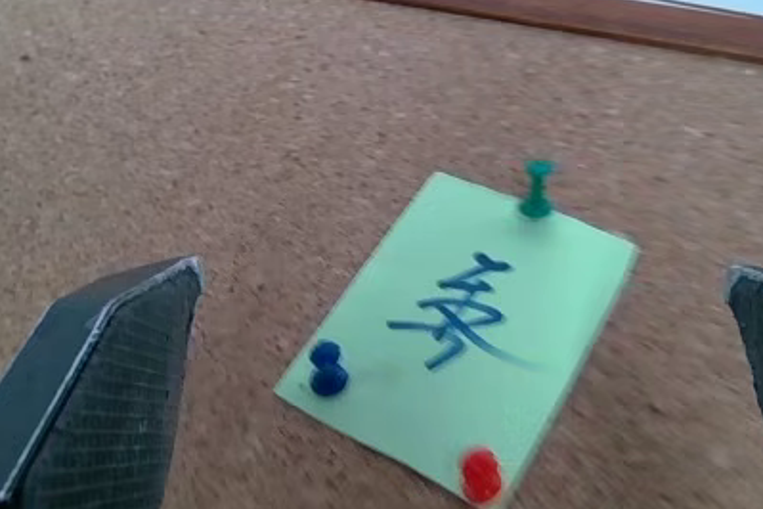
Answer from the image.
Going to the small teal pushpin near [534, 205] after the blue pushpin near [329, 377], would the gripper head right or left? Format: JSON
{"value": "right"}
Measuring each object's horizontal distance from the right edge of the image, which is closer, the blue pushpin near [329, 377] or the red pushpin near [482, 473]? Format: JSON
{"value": "the red pushpin"}
